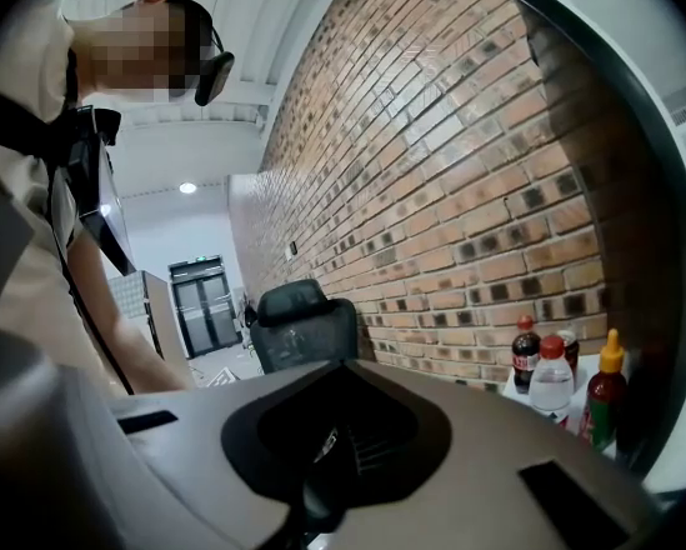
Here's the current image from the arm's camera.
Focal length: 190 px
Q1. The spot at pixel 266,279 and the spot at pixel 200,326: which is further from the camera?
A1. spot at pixel 200,326

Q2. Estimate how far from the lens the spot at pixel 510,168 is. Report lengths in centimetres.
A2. 28.7

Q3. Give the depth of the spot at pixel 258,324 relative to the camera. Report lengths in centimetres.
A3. 85.2

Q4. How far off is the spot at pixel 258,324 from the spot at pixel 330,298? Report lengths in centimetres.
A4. 41.4

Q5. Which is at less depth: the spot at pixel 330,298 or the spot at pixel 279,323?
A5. spot at pixel 279,323

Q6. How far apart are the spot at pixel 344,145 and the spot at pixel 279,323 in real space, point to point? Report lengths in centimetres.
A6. 83.3

